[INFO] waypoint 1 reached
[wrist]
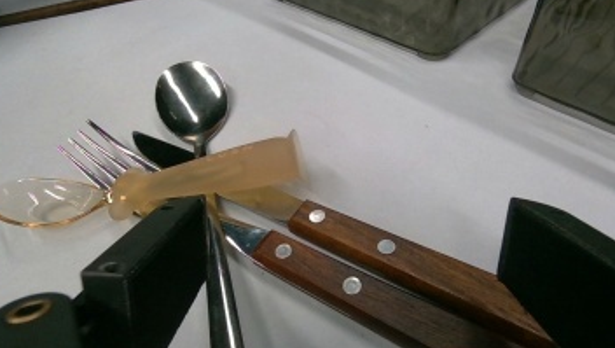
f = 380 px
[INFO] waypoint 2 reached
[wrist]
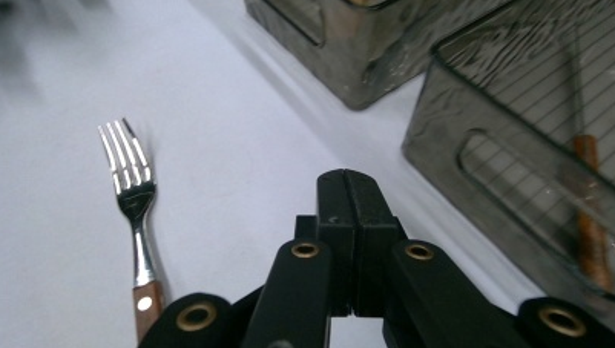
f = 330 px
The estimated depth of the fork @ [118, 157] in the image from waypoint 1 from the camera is 186 millimetres.
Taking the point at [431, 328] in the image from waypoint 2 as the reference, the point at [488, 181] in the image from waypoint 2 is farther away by 139 millimetres.
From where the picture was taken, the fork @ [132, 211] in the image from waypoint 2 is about 194 millimetres away.
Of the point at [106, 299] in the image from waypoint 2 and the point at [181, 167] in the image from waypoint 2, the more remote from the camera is the point at [181, 167] in the image from waypoint 2.
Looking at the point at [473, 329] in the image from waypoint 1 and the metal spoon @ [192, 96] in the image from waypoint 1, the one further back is the metal spoon @ [192, 96] in the image from waypoint 1.
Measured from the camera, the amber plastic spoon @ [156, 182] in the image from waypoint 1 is 151 millimetres away.
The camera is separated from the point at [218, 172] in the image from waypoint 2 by 207 millimetres.
